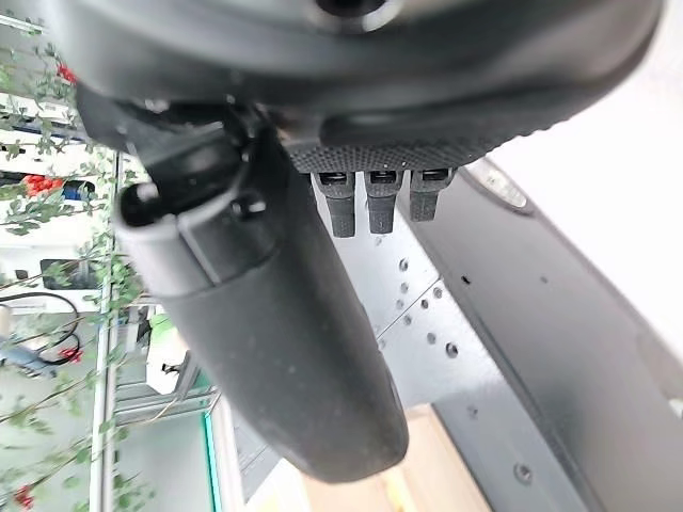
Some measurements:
Which one's nearer, the point at <368, 21> or the point at <173, 321>? The point at <368, 21>.
need distance the point at <139, 152> to the point at <447, 289>
Roughly is fine. Spell it out. Eleven inches.
So how far away from us is the point at <447, 289> in this picture? Roughly is fine. Spell it out. Twelve inches.
From where the camera is, is the point at <434, 175> the more distant one compared to the point at <471, 449>? No.
whats closer to the camera the point at <139, 152> or the point at <376, 184> The point at <139, 152>.
Give the 3D distance separating the point at <173, 321> and the point at <471, 449>. Roughly is fine. Spell it out. Ten inches.
